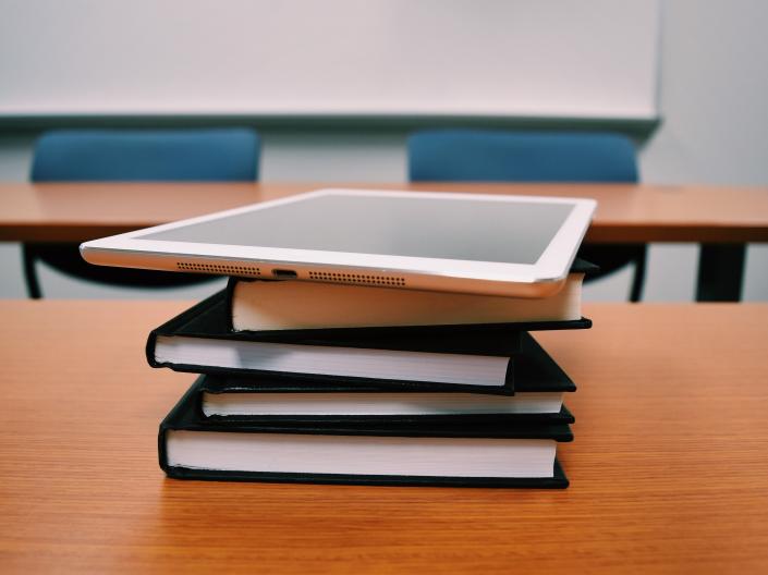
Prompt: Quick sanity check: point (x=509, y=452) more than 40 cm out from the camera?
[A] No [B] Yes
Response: A

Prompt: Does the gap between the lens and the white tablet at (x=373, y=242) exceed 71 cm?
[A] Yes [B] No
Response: B

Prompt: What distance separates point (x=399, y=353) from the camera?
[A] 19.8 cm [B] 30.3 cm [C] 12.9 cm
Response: B

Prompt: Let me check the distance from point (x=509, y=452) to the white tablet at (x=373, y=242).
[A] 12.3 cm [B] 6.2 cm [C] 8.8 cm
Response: C

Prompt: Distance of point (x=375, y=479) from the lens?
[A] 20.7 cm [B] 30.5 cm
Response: B

